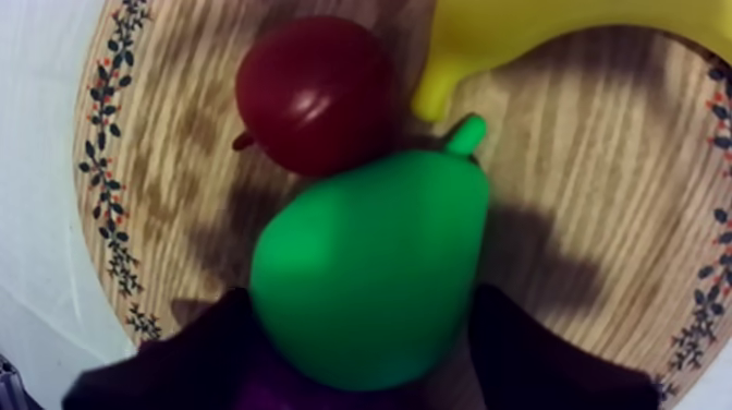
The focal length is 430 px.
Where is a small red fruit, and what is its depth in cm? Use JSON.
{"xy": [315, 92], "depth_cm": 10.7}
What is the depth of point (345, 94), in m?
0.110
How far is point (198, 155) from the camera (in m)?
0.161
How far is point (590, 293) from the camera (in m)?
0.145
